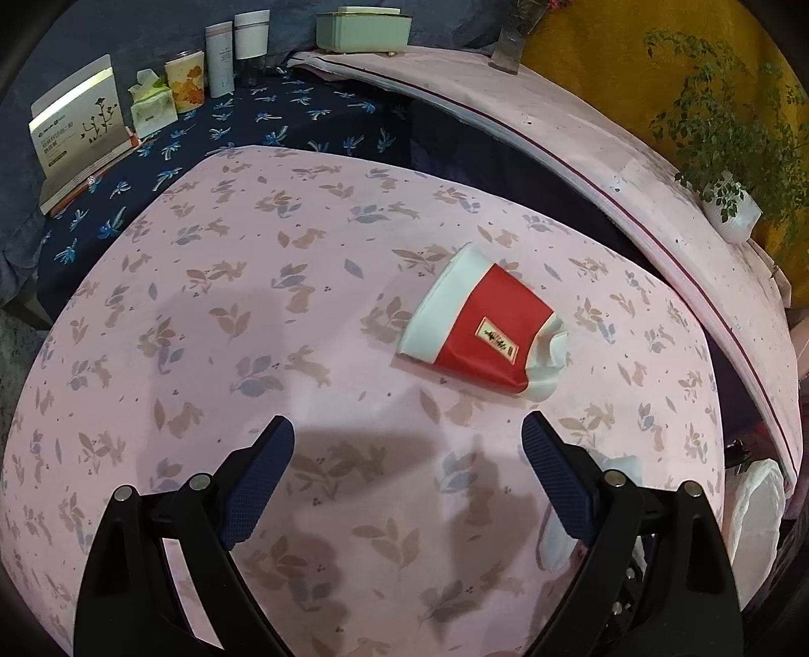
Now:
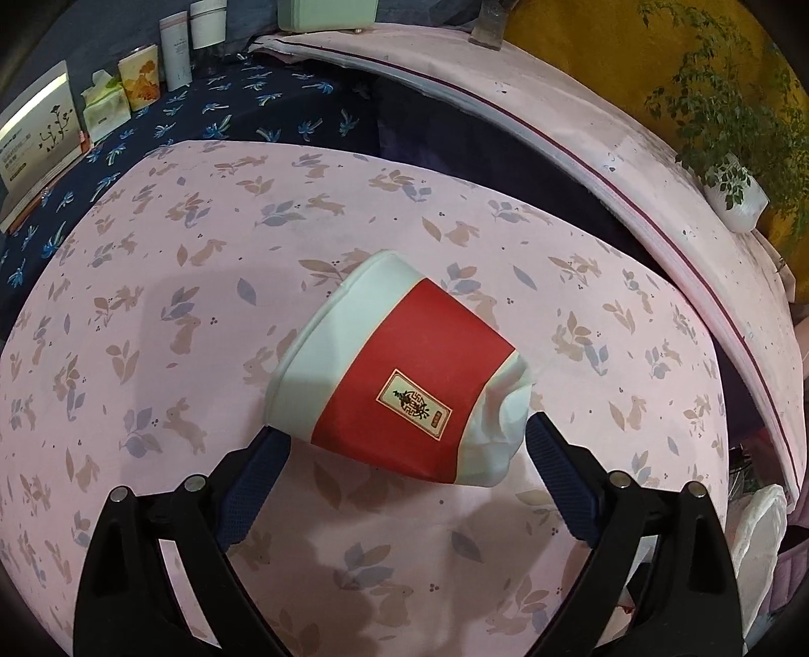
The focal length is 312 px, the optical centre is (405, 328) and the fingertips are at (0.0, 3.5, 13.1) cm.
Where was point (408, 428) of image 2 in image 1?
[495, 354]
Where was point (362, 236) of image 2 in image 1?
[436, 236]
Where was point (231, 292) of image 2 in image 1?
[339, 269]
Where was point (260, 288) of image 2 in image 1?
[364, 267]
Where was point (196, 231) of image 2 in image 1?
[293, 221]
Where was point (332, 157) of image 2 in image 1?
[398, 173]
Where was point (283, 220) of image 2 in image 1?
[372, 219]
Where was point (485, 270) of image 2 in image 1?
[524, 265]
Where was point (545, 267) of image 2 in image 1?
[567, 265]
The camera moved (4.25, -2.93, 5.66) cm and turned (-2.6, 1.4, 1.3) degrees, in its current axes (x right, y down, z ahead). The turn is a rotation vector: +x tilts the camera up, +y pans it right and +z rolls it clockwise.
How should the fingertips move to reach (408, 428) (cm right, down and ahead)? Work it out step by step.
In image 1: (495, 354)
Lens distortion: small
Corrected for the turn = (495, 354) rotated by (2.6, -1.4, -1.3) degrees = (487, 338)
Shift in y = 338 - 428 = -90 px
Pixels from centre = 338 - 328 = 10 px
Depth = (focal length * move down - pixels from centre * move ahead) / shift = (312 * (-2.93) - 10 * 5.66) / (-90) = (-914.16 - 56.6) / (-90) = -970.76 / (-90) = 10.8 cm
Right of the camera = (x - centre x) * depth / focal length = (408 - 405) * 10.8 / 312 = 0.1 cm
Down from the camera = (y - centre y) * depth / focal length = (428 - 328) * 10.8 / 312 = 3.5 cm
From the fingertips = (right, down, depth) - fingertips = (0.1, 3.5, 10.8) - (0.0, 3.5, 13.1) = (0.1, 0.0, -2.3) cm
Is that point where the fingertips would close? yes
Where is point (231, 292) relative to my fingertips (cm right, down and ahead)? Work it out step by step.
In image 1: (339, 269)
Lens distortion: too large to triangulate
Depth ~ 14.9 cm
Right of the camera ~ -9.4 cm
Down from the camera ~ -1.9 cm
From the fingertips = (right, down, depth) - fingertips = (-9.4, -1.9, 14.9) - (0.0, 3.5, 13.1) = (-9.4, -5.4, 1.8) cm
Is that point where the fingertips would close? no
